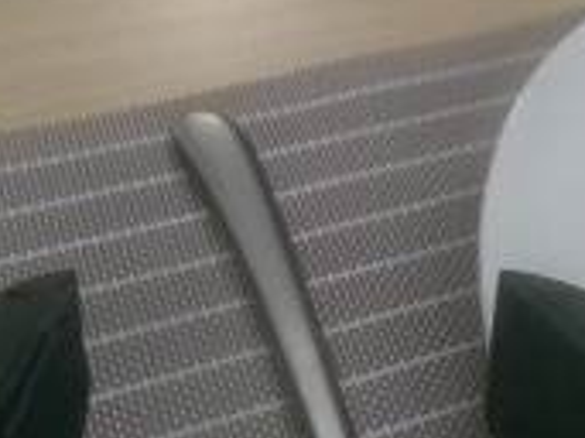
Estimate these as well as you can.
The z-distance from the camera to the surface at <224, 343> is 16.4 cm.
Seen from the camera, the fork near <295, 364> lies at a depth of 16.3 cm.
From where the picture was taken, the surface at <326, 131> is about 19.9 cm away.
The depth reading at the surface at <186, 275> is 17.1 cm.
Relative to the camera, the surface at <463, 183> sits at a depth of 19.8 cm.
